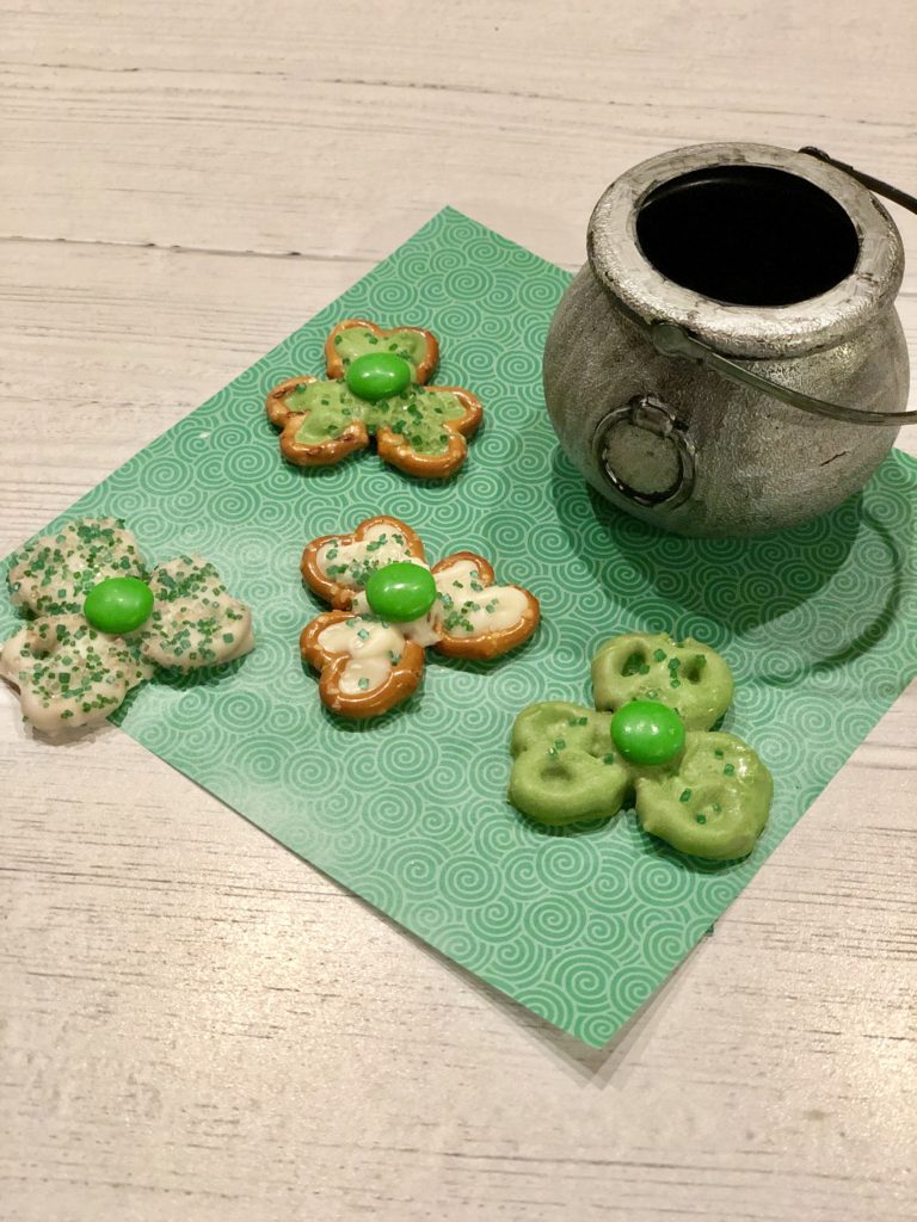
[INFO] the pot rim z distance from camera (cm): 42.9
[INFO] Distance (point (x=511, y=642), the pot rim located at (x=731, y=318)) (cm): 9.3
[INFO] depth to the plain pretzel shamrock with green coating located at (x=647, y=751) (cm): 44.2
[INFO] point (x=222, y=1014) z distance from camera (cm): 43.3
[INFO] lens-to-point (x=882, y=38) distance (cm): 64.3
[INFO] point (x=511, y=642) depth (from camera) (cm): 47.2
[INFO] depth at point (x=644, y=438) (cm): 45.6
